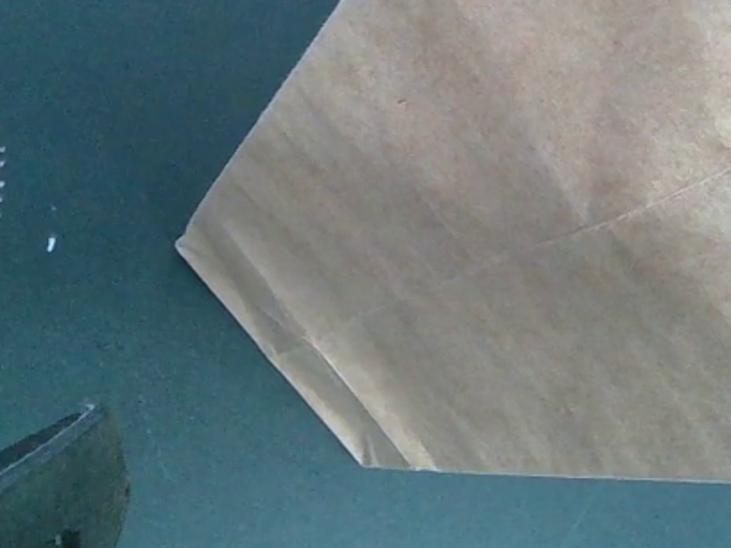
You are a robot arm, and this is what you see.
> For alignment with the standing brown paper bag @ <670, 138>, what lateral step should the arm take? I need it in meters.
right 0.03 meters
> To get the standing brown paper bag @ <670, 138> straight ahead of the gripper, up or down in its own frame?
up
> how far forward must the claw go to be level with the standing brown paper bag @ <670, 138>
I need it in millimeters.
25 millimeters
